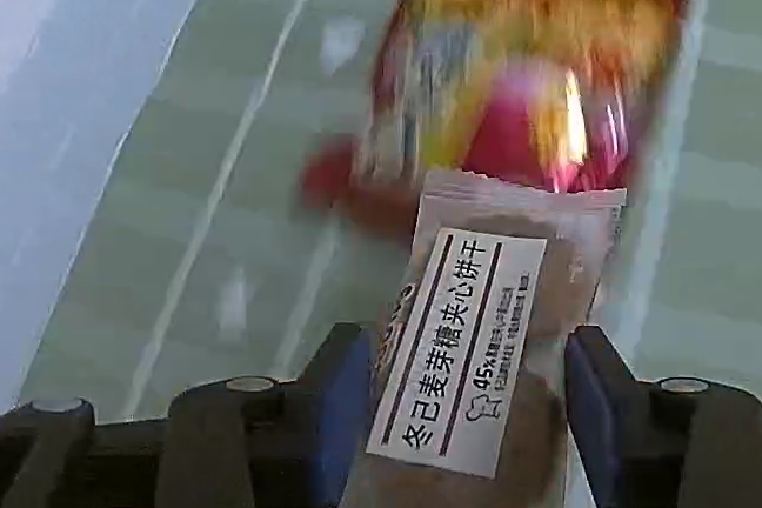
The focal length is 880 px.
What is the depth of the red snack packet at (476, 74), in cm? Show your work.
Actual size ≈ 9.3 cm
Endpoints: (382, 41), (643, 135)
Size in pixels = √((643 - 382)² + (135 - 41)²) = 277 px
Distance from the camera = focal length × actual size / size in pixels = 880 × 9.3 / 277 = 29.5 cm
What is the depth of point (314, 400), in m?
0.098
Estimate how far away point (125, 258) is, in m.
0.284
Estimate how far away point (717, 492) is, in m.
0.072
